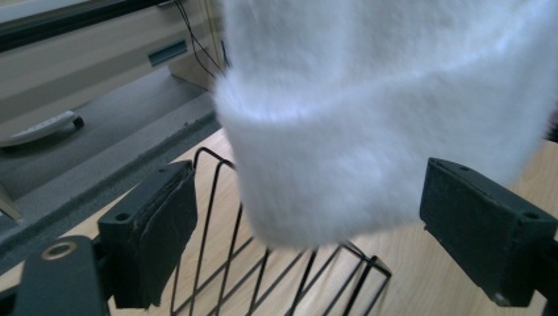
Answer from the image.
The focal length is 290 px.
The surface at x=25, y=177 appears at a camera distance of 53.1 in.
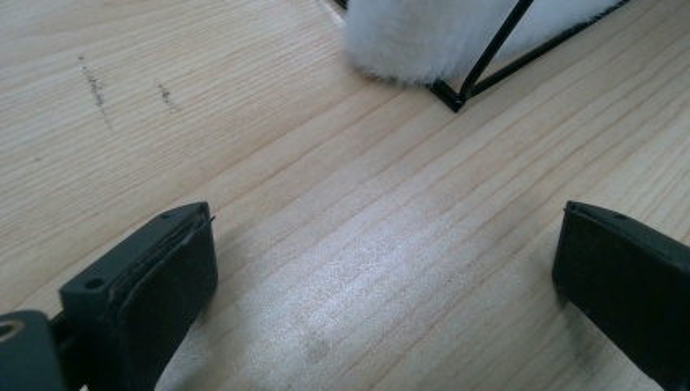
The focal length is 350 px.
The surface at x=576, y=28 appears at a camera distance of 5.6 in.
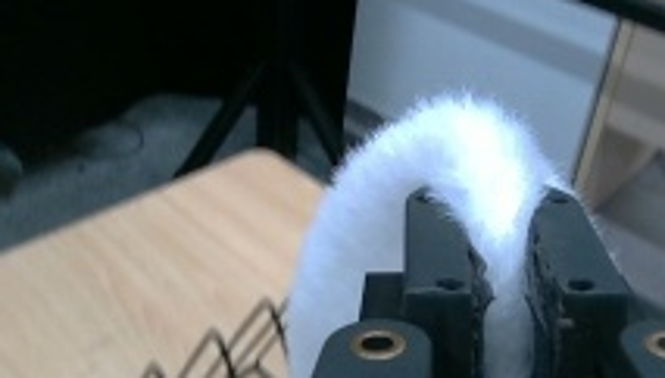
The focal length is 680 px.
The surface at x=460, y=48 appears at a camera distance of 65.3 in.
